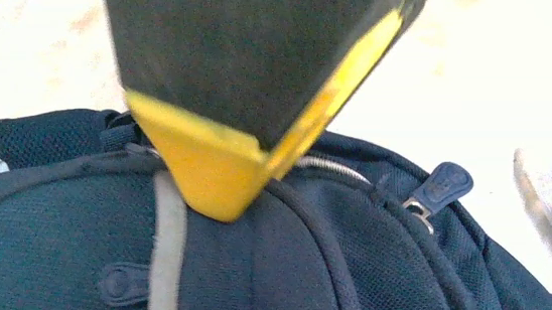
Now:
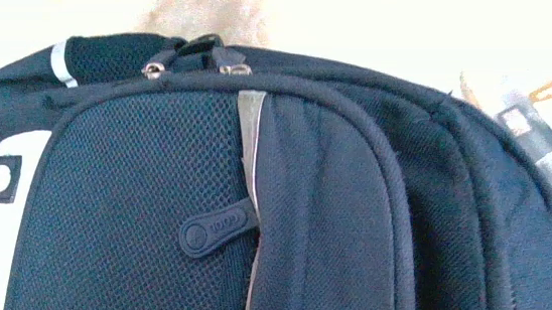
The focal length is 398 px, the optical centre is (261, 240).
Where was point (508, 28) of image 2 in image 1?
out of view
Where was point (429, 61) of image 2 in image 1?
[478, 138]
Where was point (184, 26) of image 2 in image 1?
hidden
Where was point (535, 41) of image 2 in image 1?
out of view
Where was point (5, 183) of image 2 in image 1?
out of view
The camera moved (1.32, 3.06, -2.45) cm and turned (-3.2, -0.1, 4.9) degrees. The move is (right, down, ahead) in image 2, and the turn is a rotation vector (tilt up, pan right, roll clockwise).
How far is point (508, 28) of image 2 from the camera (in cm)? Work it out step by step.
Same point in image 1: out of view, so can't triangulate
Estimated depth ≈ 23.1 cm
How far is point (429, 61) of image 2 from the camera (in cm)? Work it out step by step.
Same point in image 1: (478, 138)
Lens distortion: small
Corrected for the turn = (478, 138) rotated by (3.2, 0.1, -4.9) degrees = (472, 95)
Shift in x = 472 − 429 = 43 px
Pixels from centre = 472 − 261 = 211 px
Depth = (focal length × move right − pixels from centre × move ahead) / shift = (398 × 1.32 − 211 × (-2.45)) / 43 = (525.36 − (-516.95)) / 43 = 1042.31 / 43 = 24.2 cm
